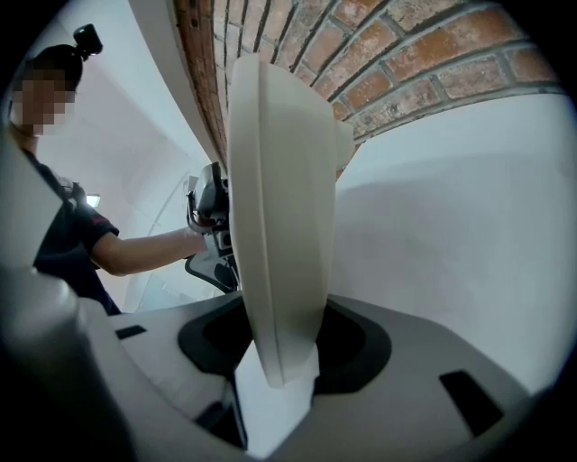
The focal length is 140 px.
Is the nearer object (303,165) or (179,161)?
(303,165)

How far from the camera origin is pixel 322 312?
0.244ft

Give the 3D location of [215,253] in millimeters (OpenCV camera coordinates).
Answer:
(-113, 42, 200)

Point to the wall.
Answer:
(407, 54)

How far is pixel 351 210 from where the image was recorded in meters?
0.21

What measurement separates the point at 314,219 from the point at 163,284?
138.62 inches

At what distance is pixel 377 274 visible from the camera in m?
0.12

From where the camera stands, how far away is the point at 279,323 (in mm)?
67

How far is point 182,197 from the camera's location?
219.0 cm

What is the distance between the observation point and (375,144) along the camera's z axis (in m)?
0.24

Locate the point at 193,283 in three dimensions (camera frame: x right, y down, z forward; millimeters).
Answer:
(-1846, 1137, 2298)

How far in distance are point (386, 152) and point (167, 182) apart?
3.17 m

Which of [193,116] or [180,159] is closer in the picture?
[193,116]

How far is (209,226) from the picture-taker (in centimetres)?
19.4

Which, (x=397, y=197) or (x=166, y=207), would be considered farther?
(x=166, y=207)

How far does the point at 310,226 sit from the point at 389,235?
0.13 meters

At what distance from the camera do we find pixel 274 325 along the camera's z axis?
6.7 centimetres

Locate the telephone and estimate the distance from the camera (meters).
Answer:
(270, 208), 0.056 meters

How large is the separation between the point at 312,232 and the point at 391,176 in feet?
0.65
